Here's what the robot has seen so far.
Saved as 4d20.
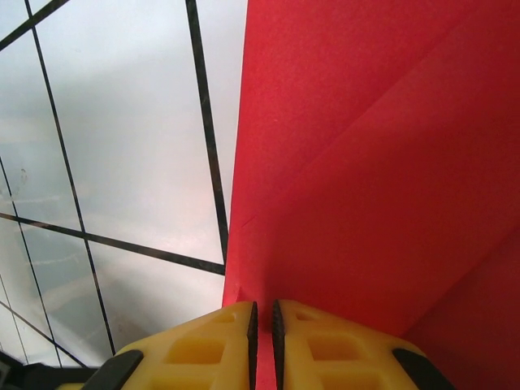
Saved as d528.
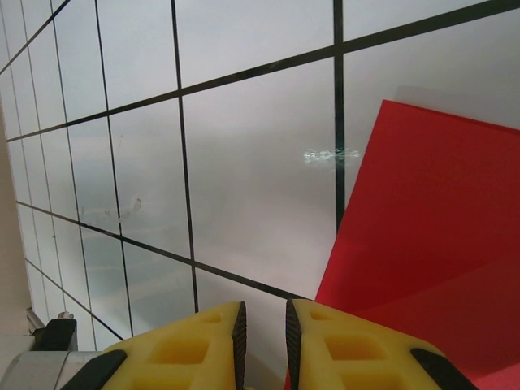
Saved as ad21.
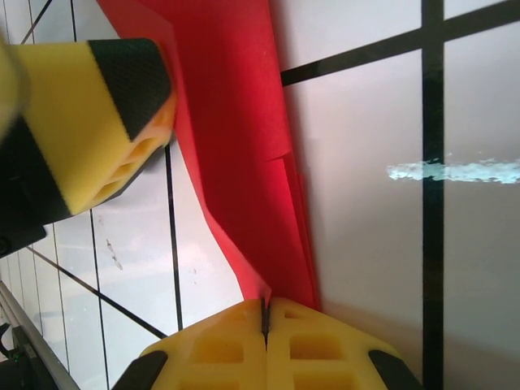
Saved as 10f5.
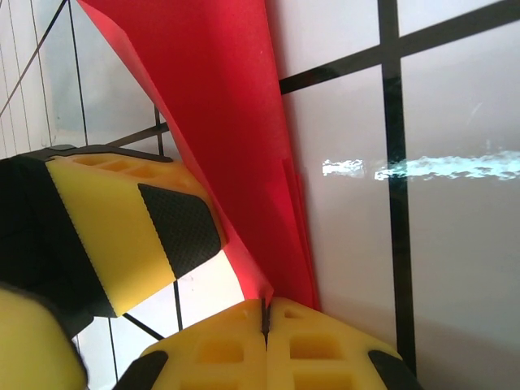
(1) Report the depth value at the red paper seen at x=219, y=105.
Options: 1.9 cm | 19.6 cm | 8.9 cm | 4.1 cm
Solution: 8.9 cm
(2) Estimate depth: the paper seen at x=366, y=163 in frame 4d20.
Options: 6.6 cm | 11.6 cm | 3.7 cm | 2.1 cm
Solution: 6.6 cm
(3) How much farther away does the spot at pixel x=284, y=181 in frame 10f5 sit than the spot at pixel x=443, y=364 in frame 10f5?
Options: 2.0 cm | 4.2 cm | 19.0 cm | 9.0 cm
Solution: 2.0 cm
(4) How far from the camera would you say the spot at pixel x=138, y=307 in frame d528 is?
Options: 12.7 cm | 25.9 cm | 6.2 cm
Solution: 25.9 cm
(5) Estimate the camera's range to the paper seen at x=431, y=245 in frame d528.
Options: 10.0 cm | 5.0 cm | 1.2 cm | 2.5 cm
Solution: 10.0 cm
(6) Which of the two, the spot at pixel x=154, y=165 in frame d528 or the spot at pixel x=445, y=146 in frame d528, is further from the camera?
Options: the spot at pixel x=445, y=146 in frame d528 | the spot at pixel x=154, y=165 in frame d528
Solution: the spot at pixel x=154, y=165 in frame d528
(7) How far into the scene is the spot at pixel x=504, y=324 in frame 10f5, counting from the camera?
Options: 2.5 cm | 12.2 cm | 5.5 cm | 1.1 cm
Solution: 5.5 cm
